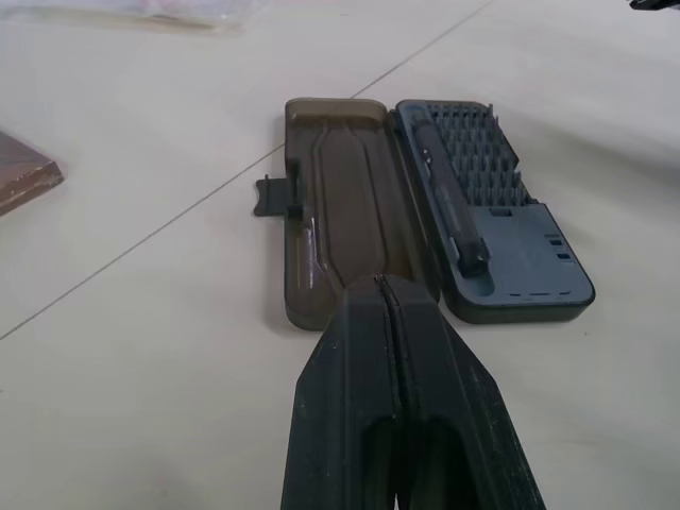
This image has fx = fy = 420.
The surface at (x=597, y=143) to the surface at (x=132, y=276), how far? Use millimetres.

347 millimeters

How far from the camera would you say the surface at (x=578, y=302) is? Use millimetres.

212 millimeters

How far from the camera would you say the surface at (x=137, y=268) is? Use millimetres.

219 millimeters

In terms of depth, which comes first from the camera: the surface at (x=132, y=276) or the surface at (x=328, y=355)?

the surface at (x=328, y=355)

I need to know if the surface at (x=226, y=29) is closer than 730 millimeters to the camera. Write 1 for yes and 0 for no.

1

